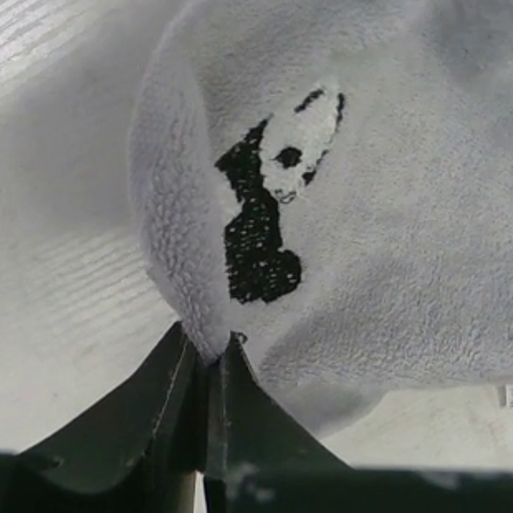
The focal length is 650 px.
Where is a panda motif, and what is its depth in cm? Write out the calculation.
Pixel: (272, 202)
Endpoints: (238, 300), (287, 109)
Size in the image = sqrt((287 - 238)^2 + (300 - 109)^2) = 197 px
True size: about 5.4 cm
Depth = focal length * true size / size in the image = 650 * 5.4 / 197 = 17.8 cm
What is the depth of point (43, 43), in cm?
16.6
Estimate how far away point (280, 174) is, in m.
0.178
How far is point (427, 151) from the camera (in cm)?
18.9
